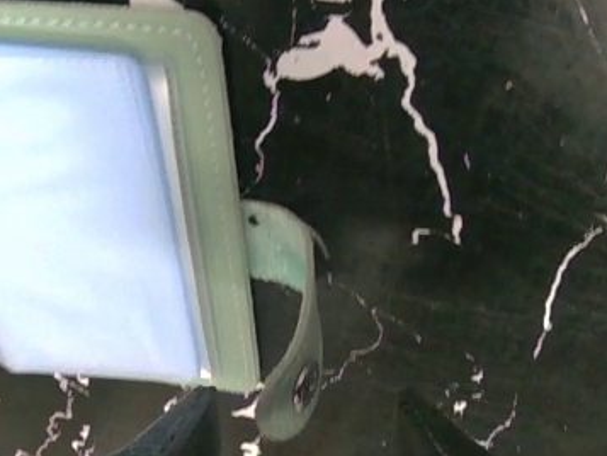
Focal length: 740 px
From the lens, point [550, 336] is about 165 millimetres away.
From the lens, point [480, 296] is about 162 millimetres away.
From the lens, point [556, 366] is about 171 millimetres away.
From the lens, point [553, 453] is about 192 millimetres away.
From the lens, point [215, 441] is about 140 millimetres away.
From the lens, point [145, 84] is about 138 millimetres away.
